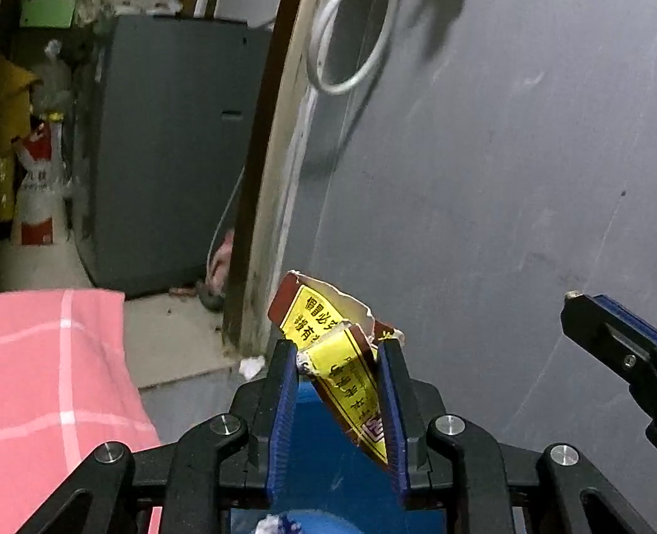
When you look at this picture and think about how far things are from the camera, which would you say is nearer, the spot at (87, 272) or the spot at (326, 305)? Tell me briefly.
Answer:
The nearer one is the spot at (326, 305).
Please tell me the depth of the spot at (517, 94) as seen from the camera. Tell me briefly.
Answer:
That's 20.8 in.
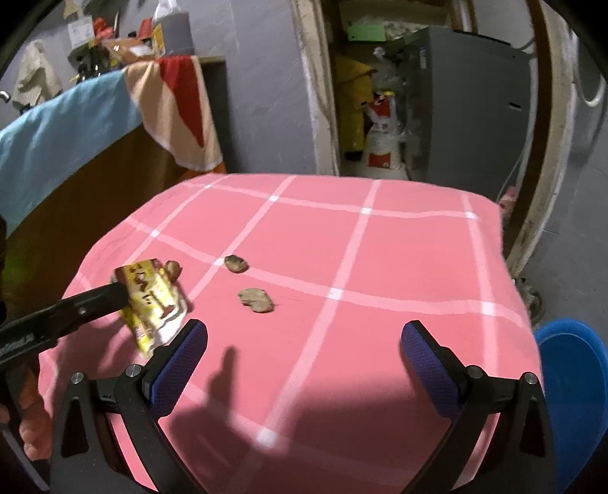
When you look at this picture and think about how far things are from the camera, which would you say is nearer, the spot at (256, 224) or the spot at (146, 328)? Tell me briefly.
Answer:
The nearer one is the spot at (146, 328).
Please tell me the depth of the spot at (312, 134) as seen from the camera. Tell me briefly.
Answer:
That's 21.8 in.
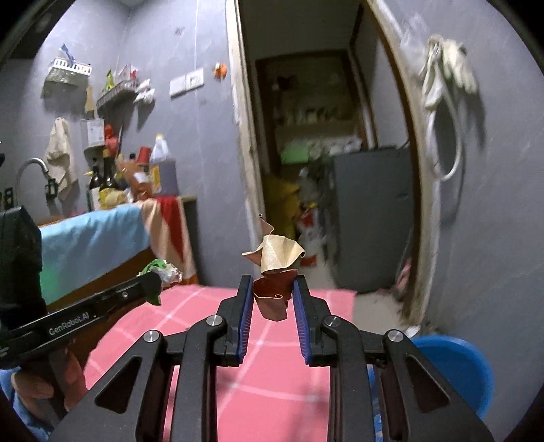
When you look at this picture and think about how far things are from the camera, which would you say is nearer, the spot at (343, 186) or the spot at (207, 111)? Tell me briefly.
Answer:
The nearer one is the spot at (207, 111).
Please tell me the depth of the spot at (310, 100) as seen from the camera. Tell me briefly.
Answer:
That's 69.9 in.
